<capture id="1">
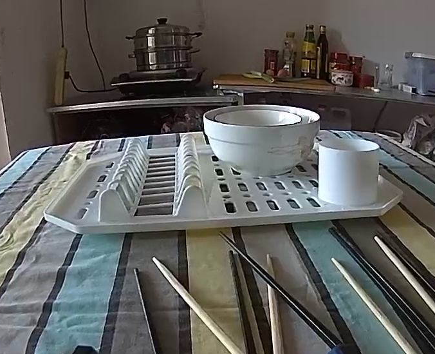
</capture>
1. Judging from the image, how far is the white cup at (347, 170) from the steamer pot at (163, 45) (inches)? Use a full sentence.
The Euclidean distance from the white cup at (347, 170) to the steamer pot at (163, 45) measures 50.7 inches.
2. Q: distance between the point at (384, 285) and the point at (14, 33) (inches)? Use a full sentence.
A string stretched from the point at (384, 285) to the point at (14, 33) would measure 54.3 inches.
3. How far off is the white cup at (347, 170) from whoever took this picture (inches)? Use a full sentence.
The distance between the lens and the white cup at (347, 170) is 15.5 inches.
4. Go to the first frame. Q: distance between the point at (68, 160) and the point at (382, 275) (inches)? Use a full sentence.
The distance separating the point at (68, 160) and the point at (382, 275) is roughly 21.5 inches.
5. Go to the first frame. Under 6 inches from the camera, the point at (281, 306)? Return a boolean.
False
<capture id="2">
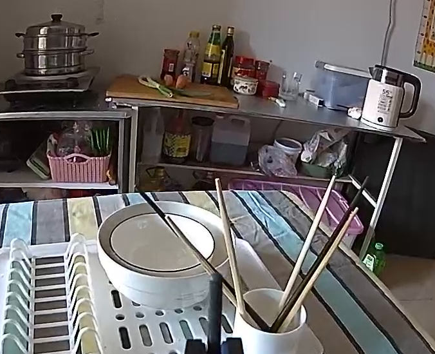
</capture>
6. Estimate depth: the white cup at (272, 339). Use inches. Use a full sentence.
The white cup at (272, 339) has a depth from the camera of 12.9 inches.
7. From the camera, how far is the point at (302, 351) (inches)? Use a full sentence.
The camera is separated from the point at (302, 351) by 14.9 inches.
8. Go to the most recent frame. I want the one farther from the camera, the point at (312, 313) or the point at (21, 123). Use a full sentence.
Seen from the camera, of the point at (312, 313) and the point at (21, 123) the further one is the point at (21, 123).
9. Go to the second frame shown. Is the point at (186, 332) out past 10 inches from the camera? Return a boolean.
True
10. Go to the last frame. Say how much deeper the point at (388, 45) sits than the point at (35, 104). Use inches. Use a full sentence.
Taking the point at (35, 104) as the reference, the point at (388, 45) is farther away by 20.7 inches.
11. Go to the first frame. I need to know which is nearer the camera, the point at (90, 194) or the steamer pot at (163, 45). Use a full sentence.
In the depth comparison of the point at (90, 194) and the steamer pot at (163, 45), the closer one is the point at (90, 194).
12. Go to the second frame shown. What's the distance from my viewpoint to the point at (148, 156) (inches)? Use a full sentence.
Seen from the camera, the point at (148, 156) lies at a depth of 65.4 inches.
